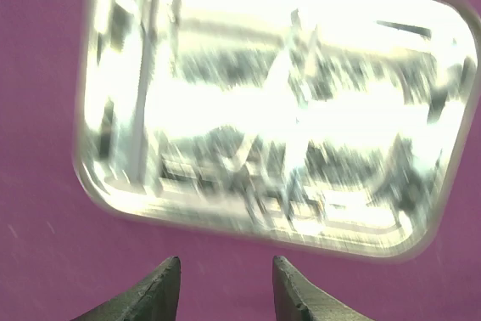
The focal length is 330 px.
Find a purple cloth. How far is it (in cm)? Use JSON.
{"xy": [50, 256], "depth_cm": 24.2}
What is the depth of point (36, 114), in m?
0.22
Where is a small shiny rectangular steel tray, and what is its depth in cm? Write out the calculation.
Position in the image: (309, 123)
Opposite edges: (78, 112), (466, 131)
Apparent size = sqrt((466 - 78)^2 + (131 - 112)^2) = 388 px
True size: about 26.1 cm
Distance = focal length * true size / apparent size = 330 * 26.1 / 388 = 22.2 cm
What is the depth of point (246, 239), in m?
0.24
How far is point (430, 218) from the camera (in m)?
0.23
